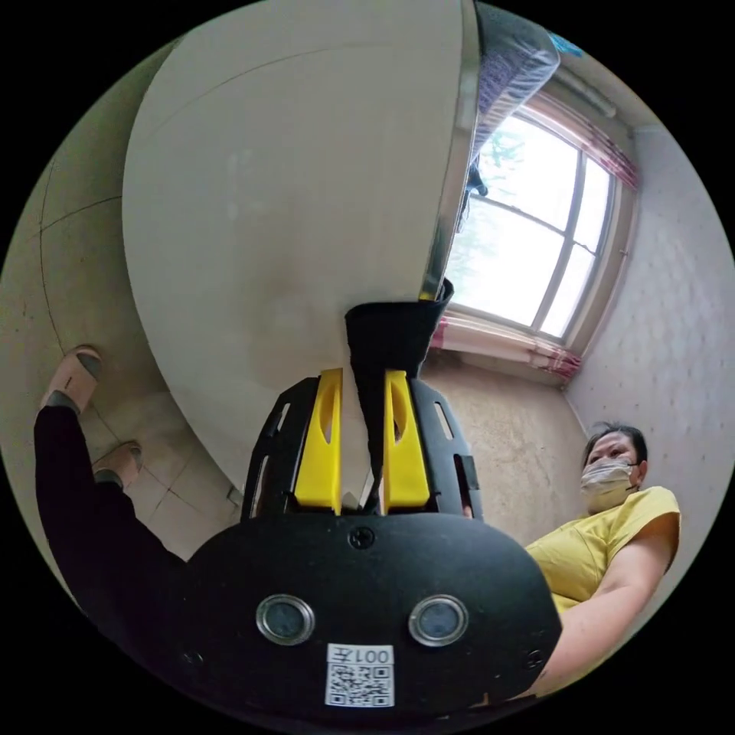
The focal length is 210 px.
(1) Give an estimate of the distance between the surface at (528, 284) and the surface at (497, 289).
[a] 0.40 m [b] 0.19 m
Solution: [a]
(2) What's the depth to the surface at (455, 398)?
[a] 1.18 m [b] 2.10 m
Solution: [b]
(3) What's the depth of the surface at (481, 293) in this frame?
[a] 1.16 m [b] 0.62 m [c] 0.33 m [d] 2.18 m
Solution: [d]
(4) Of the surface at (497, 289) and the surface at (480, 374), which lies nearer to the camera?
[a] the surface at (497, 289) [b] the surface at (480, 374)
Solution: [a]
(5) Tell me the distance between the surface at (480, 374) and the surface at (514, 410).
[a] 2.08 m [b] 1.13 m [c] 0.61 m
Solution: [c]
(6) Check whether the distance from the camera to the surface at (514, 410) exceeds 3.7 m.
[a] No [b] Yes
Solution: [a]
